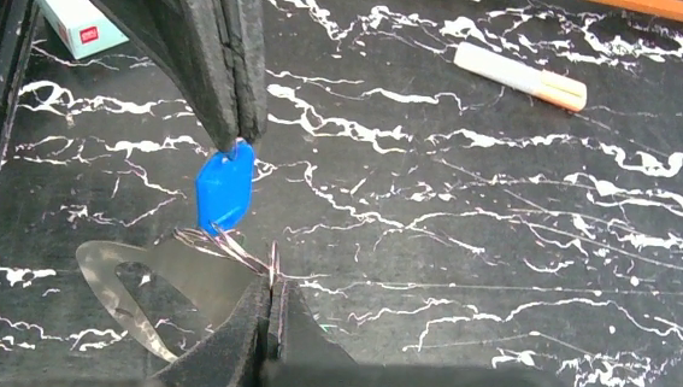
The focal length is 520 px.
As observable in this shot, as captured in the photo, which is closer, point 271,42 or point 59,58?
point 59,58

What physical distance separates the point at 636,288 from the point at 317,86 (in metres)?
0.282

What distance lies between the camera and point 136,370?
0.278 metres

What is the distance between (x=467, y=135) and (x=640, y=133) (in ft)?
0.558

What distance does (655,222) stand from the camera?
43.3 centimetres

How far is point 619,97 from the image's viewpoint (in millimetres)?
501

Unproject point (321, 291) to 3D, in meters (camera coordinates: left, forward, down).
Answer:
(0.014, 0.331, 0.062)

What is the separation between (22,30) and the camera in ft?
1.231

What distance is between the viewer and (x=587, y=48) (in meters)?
0.525

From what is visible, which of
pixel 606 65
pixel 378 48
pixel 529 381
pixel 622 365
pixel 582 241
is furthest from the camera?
pixel 606 65

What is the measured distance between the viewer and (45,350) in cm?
27.1

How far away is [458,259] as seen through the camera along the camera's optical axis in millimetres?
368

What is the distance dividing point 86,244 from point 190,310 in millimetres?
76

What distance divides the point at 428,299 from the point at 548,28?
12.68 inches

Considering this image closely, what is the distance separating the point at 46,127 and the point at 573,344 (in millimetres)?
385

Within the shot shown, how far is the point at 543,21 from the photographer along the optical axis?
1.741 feet

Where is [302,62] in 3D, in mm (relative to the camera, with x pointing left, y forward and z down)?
(32, 427, -105)

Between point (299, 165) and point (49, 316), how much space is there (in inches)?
7.40

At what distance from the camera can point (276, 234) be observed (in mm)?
343

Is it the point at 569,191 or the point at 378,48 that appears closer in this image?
the point at 569,191

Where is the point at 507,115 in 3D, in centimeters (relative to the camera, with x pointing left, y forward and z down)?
(-13.8, 45.3, -6.5)

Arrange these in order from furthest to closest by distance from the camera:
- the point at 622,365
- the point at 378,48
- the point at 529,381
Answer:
the point at 378,48, the point at 622,365, the point at 529,381

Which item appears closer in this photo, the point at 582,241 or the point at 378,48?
the point at 582,241
